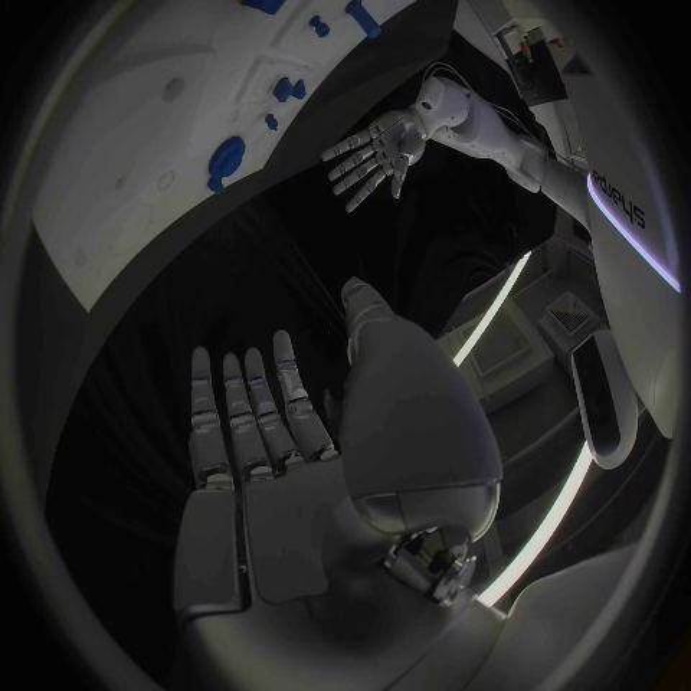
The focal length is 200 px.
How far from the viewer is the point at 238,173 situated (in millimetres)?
259

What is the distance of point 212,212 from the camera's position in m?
0.29

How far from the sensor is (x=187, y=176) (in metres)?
0.15

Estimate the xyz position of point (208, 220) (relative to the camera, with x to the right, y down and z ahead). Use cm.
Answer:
(-26.2, -19.7, 30.0)

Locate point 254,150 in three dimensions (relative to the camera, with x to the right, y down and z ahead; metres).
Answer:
(-0.141, -0.254, 0.236)

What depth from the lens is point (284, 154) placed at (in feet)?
1.15

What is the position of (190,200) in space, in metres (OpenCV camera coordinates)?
(-0.214, -0.165, 0.197)

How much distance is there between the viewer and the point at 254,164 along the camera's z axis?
0.28 m

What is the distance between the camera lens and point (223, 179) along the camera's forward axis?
0.775 feet

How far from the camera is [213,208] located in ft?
0.93

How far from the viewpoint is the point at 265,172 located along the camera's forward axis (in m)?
0.35

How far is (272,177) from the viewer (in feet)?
1.38
